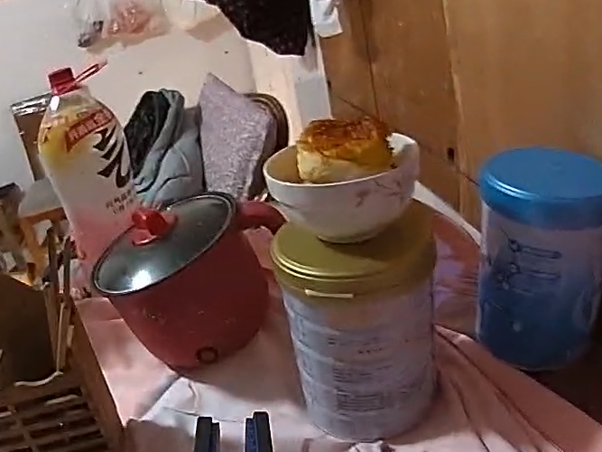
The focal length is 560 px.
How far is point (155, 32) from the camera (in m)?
2.330
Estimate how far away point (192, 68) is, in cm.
246.7
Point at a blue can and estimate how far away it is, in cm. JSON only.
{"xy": [551, 204], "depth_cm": 37.9}
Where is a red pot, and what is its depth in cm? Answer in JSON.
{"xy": [185, 278], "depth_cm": 51.2}
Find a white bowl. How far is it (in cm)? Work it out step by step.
Position in the image: (340, 212)
Edges: (273, 200), (416, 183)
Apparent size = √((416 - 273)² + (200 - 183)²) = 144 px
True size ≈ 10.2 cm
Distance = focal length × true size / apparent size = 560 × 10.2 / 144 = 39.7 cm
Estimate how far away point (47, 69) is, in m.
2.351
